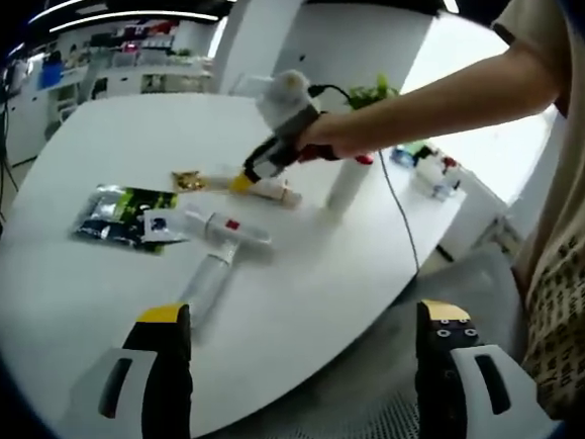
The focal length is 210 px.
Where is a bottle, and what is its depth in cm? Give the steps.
Position in the image: (355, 168)
Opposite edges: (337, 176), (359, 187)
Size in pixels = √((359 − 337)² + (187 − 176)²) = 25 px
Actual size ≈ 4.2 cm
Depth = focal length × actual size / size in pixels = 210 × 4.2 / 25 = 35.3 cm
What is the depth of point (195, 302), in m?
0.17
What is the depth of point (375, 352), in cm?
20.3
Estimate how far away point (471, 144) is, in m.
1.59
